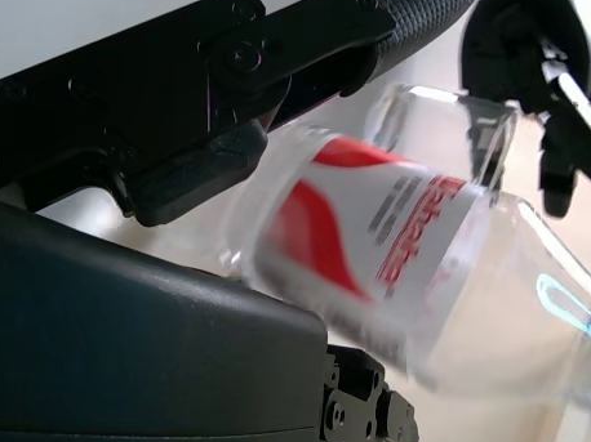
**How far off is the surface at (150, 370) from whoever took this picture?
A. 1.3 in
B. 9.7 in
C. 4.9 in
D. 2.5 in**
D

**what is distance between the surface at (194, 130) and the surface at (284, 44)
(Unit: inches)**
0.8 in.

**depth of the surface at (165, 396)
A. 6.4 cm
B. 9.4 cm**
A

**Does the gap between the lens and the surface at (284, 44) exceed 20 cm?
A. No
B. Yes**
A

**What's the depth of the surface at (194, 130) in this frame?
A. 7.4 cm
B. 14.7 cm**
A

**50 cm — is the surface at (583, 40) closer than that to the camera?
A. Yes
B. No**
A

